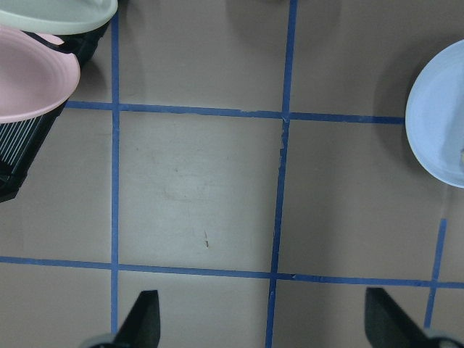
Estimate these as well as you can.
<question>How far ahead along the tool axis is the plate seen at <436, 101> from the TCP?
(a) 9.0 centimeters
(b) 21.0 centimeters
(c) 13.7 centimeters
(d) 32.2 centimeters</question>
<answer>d</answer>
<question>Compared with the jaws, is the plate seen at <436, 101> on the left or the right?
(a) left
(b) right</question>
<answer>b</answer>
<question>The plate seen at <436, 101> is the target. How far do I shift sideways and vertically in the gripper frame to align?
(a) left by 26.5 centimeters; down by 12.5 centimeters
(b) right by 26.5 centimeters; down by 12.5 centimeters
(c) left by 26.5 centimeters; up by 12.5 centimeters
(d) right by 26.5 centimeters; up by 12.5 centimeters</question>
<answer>d</answer>
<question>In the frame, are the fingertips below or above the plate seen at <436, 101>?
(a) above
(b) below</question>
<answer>b</answer>
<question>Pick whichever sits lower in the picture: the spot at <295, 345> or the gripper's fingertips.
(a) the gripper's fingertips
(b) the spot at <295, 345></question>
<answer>b</answer>
